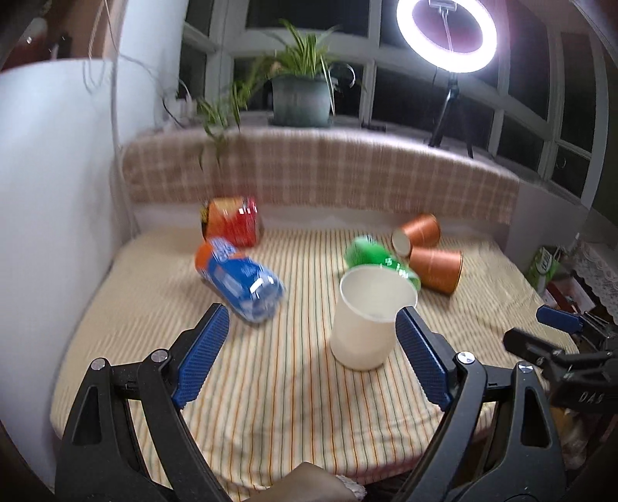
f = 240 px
white paper cup pixel: (367, 320)
the surface at (128, 263) camera depth (inches): 13.5
relative depth the surface at (470, 133) wrt the plaid-covered ledge near (317, 173) (inches): 28.0
striped cloth position in the image: (301, 390)
farther from lens, the surface at (372, 113) or the blue bottle near (240, 285): surface at (372, 113)
